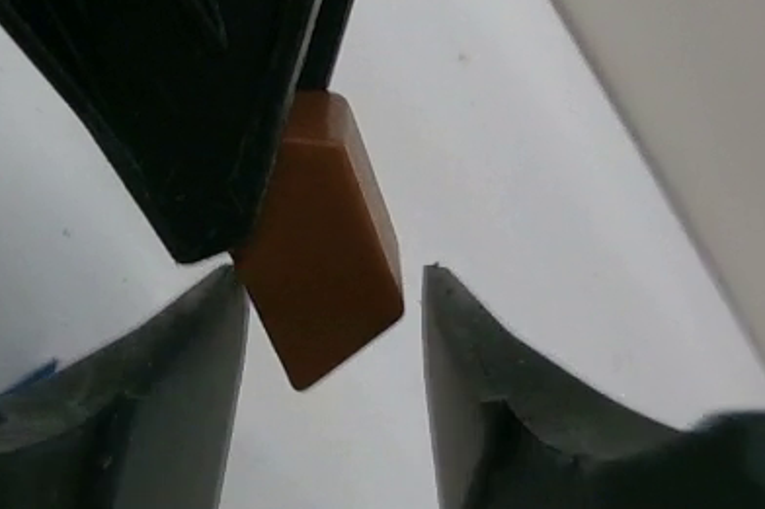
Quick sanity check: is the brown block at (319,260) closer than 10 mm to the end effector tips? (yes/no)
no
